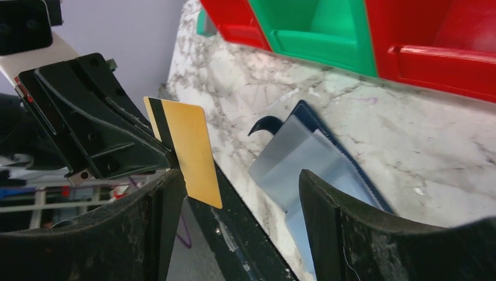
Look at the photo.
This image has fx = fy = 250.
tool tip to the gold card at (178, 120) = 5.5 cm
